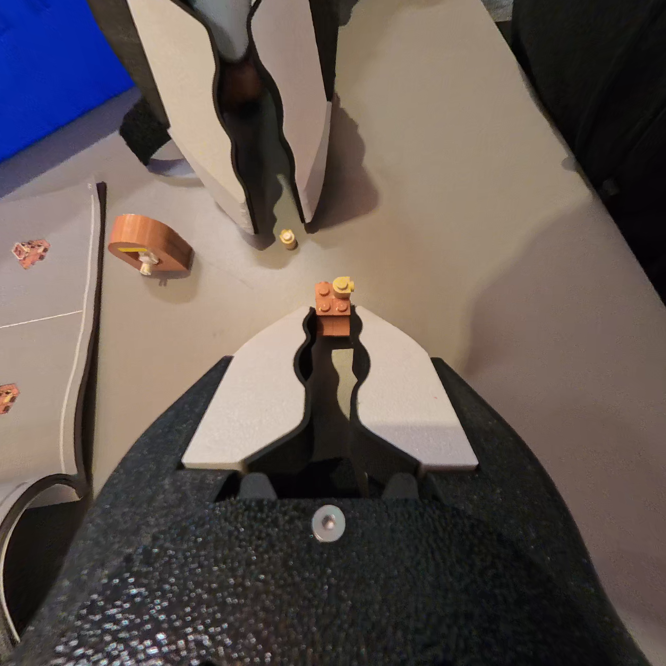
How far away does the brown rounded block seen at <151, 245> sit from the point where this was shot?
~145 mm.
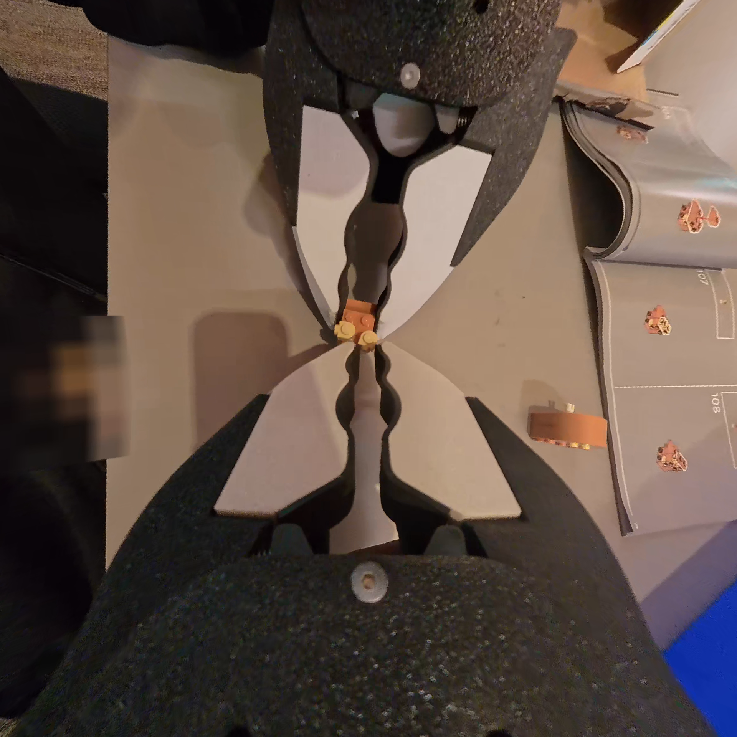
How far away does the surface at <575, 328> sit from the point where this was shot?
~216 mm.
